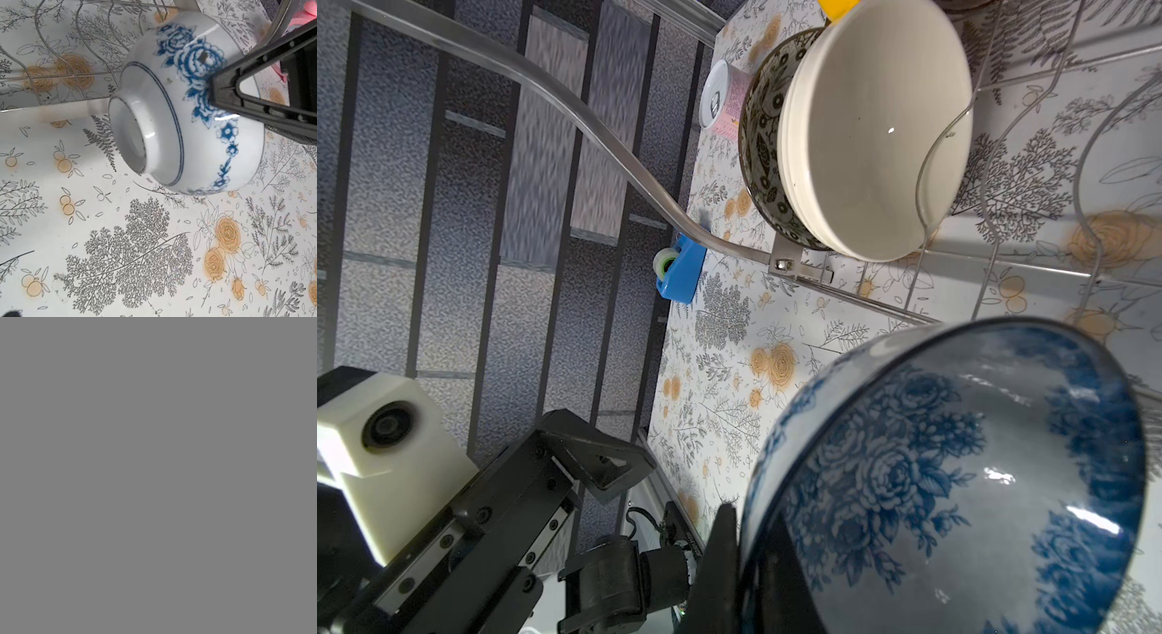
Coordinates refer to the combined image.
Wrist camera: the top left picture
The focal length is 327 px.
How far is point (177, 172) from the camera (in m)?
0.183
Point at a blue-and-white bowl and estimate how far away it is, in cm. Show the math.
Pixel: (165, 147)
Opposite edges: (158, 27), (207, 194)
Span in pixels = sqrt((207 - 158)^2 + (194 - 27)^2) = 174 px
Actual span ≈ 9.5 cm
Distance = focal length * actual span / span in pixels = 327 * 9.5 / 174 = 17.9 cm
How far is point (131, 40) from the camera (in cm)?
40.5
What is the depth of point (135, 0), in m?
0.439
